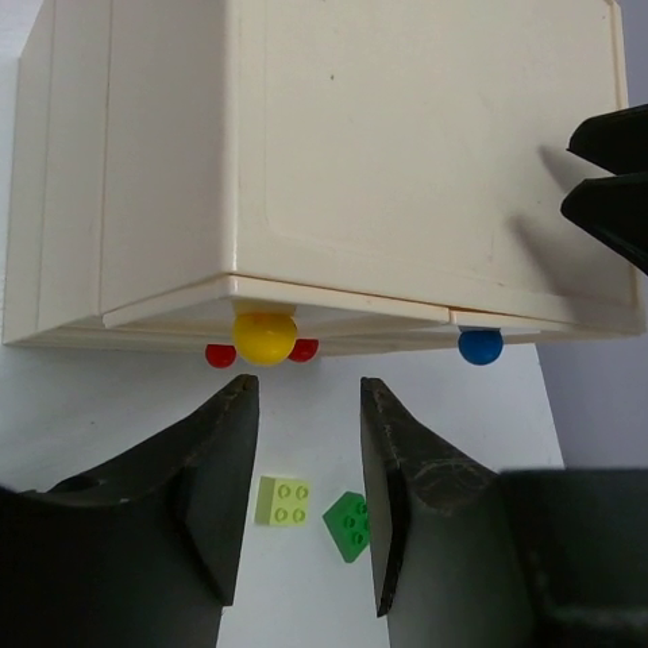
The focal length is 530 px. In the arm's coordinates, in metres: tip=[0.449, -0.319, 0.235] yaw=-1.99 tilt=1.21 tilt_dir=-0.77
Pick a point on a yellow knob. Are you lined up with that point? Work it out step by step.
Yellow knob: at (263, 336)
Where the gripper would land if lowered straight down: (72, 409)
Error right in the picture ≈ -0.011 m (measured parallel to the ground, though from here the point appears right of the landing spot)
Error up in the picture ≈ 0.015 m
Picture right, in the arm's axes = (cos(yaw), sin(yaw)) = (cos(-1.99), sin(-1.99)) = (-0.407, -0.913)
Picture up, in the arm's axes = (-sin(yaw), cos(yaw)) = (0.913, -0.407)
Move = error right × picture right + error up × picture up = -0.011 × (-0.407, -0.913) + 0.015 × (0.913, -0.407) = (0.018, 0.004) m
Goal = tip + move = (0.449, -0.319) + (0.018, 0.004) = (0.467, -0.315) m
Distance to move = √(0.018² + 0.004²) = 0.018 m
Lined up (within 0.02 m)? 0.018 < 0.02, so yes
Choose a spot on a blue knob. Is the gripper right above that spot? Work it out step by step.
Blue knob: at (479, 344)
Where the gripper would land if lowered straight down: (72, 409)
Error right in the picture ≈ 0.101 m
Error up in the picture ≈ 0.024 m
Picture right, in the arm's axes = (cos(yaw), sin(yaw)) = (cos(-1.99), sin(-1.99)) = (-0.407, -0.913)
Picture up, in the arm's axes = (-sin(yaw), cos(yaw)) = (0.913, -0.407)
Move = error right × picture right + error up × picture up = 0.101 × (-0.407, -0.913) + 0.024 × (0.913, -0.407) = (-0.019, -0.102) m
Goal = tip + move = (0.449, -0.319) + (-0.019, -0.102) = (0.430, -0.421) m
Distance to move = √((-0.019)² + (-0.102)²) = 0.104 m
Lined up (within 0.02 m)? 0.104 ≥ 0.02, so no
